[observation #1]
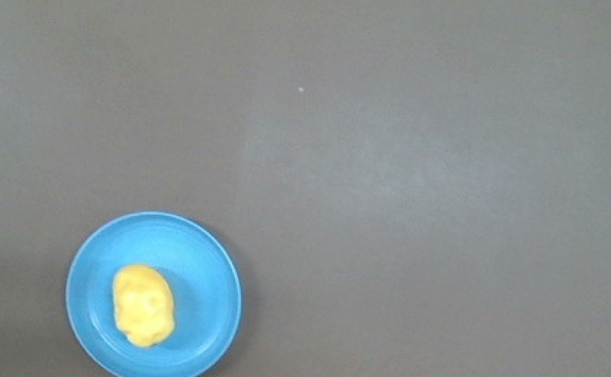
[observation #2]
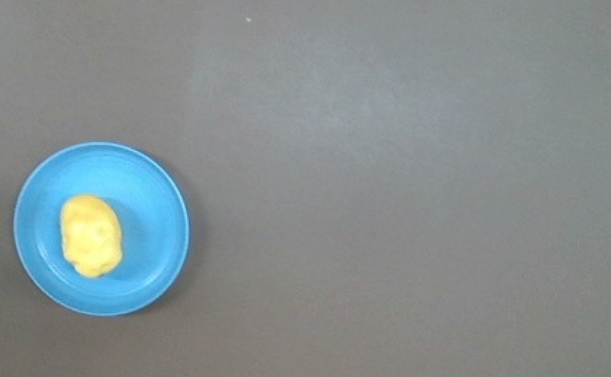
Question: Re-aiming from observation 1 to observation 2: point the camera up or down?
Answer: Down.

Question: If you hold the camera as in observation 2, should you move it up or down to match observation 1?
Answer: Up.

